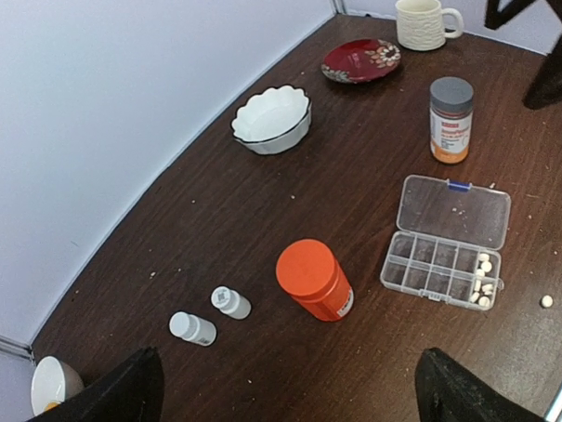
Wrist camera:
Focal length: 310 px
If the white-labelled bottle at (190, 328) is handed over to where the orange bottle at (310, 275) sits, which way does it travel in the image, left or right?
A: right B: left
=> A
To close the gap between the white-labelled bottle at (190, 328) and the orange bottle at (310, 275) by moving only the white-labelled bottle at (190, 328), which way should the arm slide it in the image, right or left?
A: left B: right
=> B
